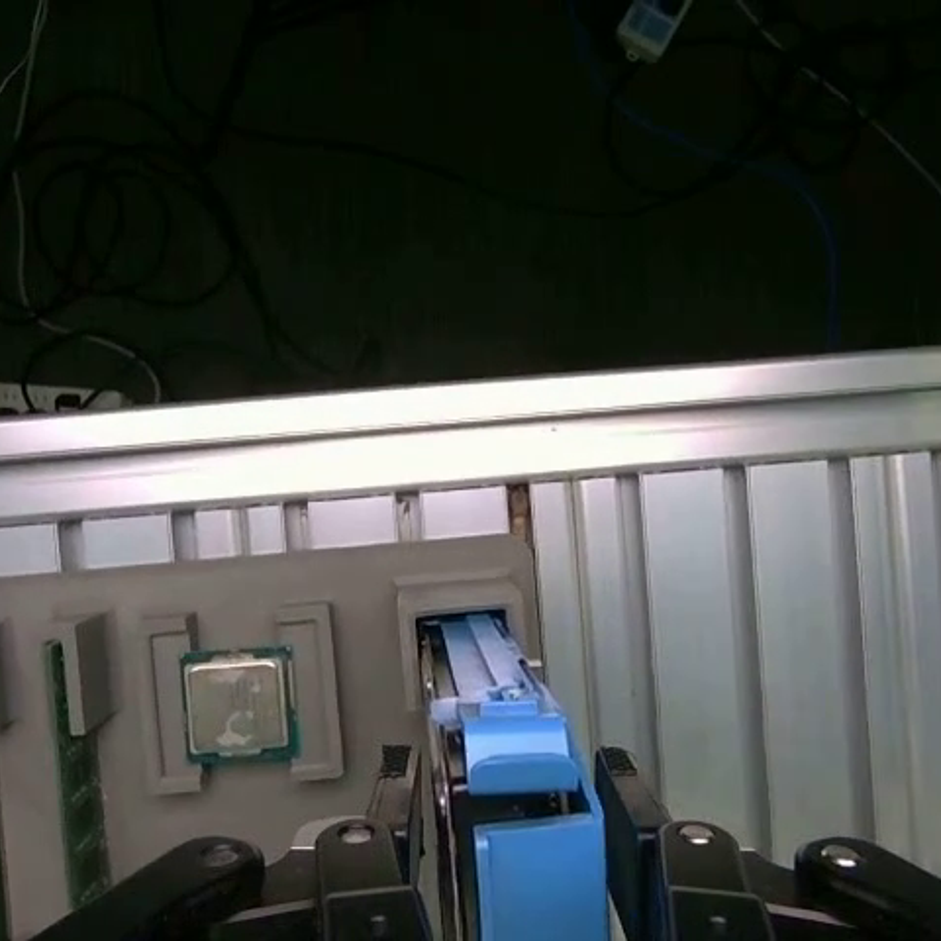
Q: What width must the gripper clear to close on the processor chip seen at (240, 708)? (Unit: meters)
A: 0.035 meters
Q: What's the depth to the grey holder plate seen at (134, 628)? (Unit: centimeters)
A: 26.1 centimeters
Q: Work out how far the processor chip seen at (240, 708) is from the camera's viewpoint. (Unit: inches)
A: 10.0 inches
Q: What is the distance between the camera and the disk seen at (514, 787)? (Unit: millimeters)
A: 125 millimeters
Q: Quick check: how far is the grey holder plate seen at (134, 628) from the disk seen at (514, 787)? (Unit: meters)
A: 0.181 meters
